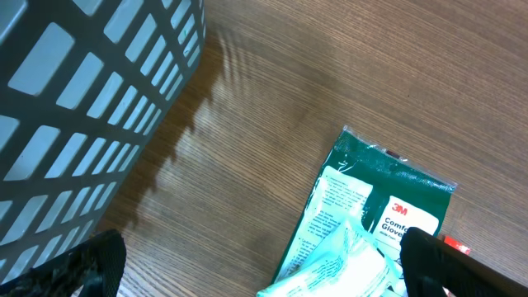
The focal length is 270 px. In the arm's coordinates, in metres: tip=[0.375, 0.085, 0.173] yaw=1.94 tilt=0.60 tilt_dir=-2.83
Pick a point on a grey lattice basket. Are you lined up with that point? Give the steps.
Grey lattice basket: at (100, 56)
Where the gripper would land if it went straight down: (257, 206)
Offset right in the image: about -0.074 m
Offset up in the image: about 0.077 m
Image right, in the arm's axes = (cos(yaw), sin(yaw)) = (cos(1.94), sin(1.94)) = (-0.361, 0.933)
Image up, in the arm's axes = (-sin(yaw), cos(yaw)) = (-0.933, -0.361)
Move = offset right * image right + offset up * image up = -0.074 * (-0.361, 0.933) + 0.077 * (-0.933, -0.361) = (-0.045, -0.097) m
New position = tip + move = (0.375, 0.085) + (-0.045, -0.097) = (0.330, -0.012) m
Length of the move = sqrt((-0.045)^2 + (-0.097)^2) = 0.107 m
Lined up (within 0.02 m)? 0.107 >= 0.02, so no
